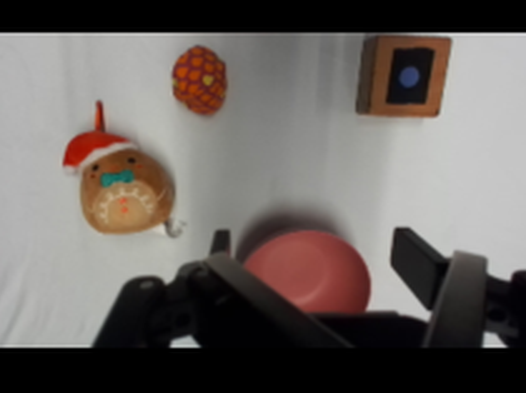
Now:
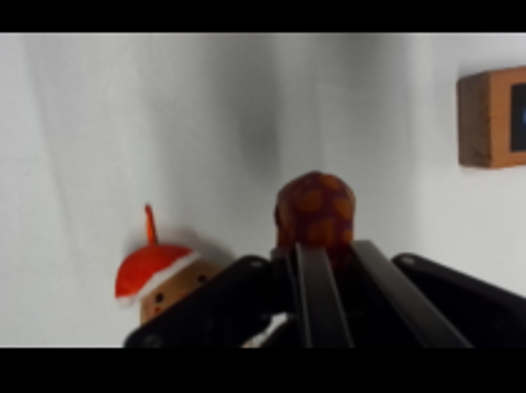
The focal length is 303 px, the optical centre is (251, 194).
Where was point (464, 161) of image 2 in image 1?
[359, 109]
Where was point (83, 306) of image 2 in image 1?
[39, 177]
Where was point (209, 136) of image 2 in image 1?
[155, 52]
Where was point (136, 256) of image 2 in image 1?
[82, 136]
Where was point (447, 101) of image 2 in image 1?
[353, 57]
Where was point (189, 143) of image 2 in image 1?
[138, 55]
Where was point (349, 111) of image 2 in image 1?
[273, 51]
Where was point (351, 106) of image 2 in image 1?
[276, 47]
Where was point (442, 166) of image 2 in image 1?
[341, 111]
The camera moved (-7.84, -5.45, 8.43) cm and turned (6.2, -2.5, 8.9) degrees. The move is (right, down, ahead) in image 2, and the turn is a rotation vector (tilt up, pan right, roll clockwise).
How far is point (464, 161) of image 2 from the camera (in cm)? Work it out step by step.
Same point in image 1: (359, 109)
Lens distortion: small
Corrected for the turn = (359, 109) rotated by (-6.2, 2.5, -8.9) degrees = (359, 126)
Shift in x = 359 - 464 = -105 px
Pixels from centre = 359 - 251 = 108 px
Depth = (focal length * move right - pixels from centre * move ahead) / shift = (303 * (-7.84) - 108 * 8.43) / (-105) = (-2375.52 - 910.44) / (-105) = -3285.96 / (-105) = 31.3 cm
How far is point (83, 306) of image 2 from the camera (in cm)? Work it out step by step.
Same point in image 1: (39, 177)
Lens distortion: small
Corrected for the turn = (39, 177) rotated by (-6.2, 2.5, -8.9) degrees = (59, 241)
Shift in y = 241 - 306 = -65 px
Pixels from centre = 241 - 194 = 47 px
Depth = (focal length * move down - pixels from centre * move ahead) / shift = (303 * (-5.45) - 47 * 8.43) / (-65) = (-1651.35 - 396.21) / (-65) = -2047.56 / (-65) = 31.5 cm
